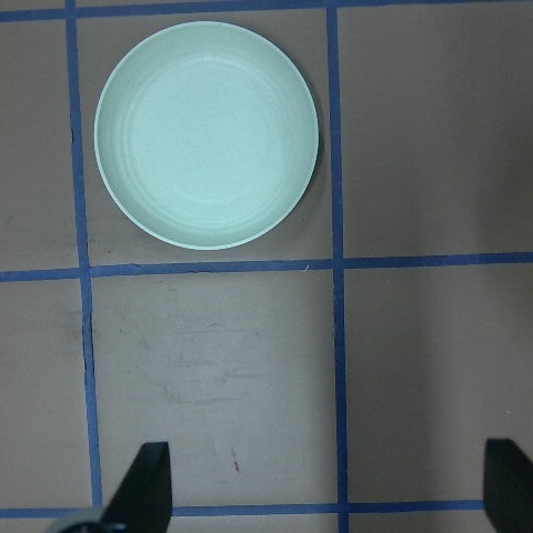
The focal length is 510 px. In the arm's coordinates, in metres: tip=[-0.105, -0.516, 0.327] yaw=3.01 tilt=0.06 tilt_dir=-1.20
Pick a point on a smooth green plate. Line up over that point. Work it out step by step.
Smooth green plate: pixel (205, 128)
Where the gripper would land: (306, 308)
Error right in the picture ≈ -0.092 m
Error up in the picture ≈ 0.170 m
Picture right, in the arm's axes = (cos(yaw), sin(yaw)) = (cos(3.01), sin(3.01)) = (-0.991, 0.131)
Picture up, in the arm's axes = (-sin(yaw), cos(yaw)) = (-0.131, -0.991)
Move = error right * picture right + error up * picture up = -0.092 * (-0.991, 0.131) + 0.170 * (-0.131, -0.991) = (0.069, -0.181) m
Goal = tip + move = (-0.105, -0.516) + (0.069, -0.181) = (-0.036, -0.697) m
Length of the move = sqrt(0.069^2 + (-0.181)^2) = 0.194 m
Lined up before moving (within 0.02 m)? 0.194 >= 0.02, so no
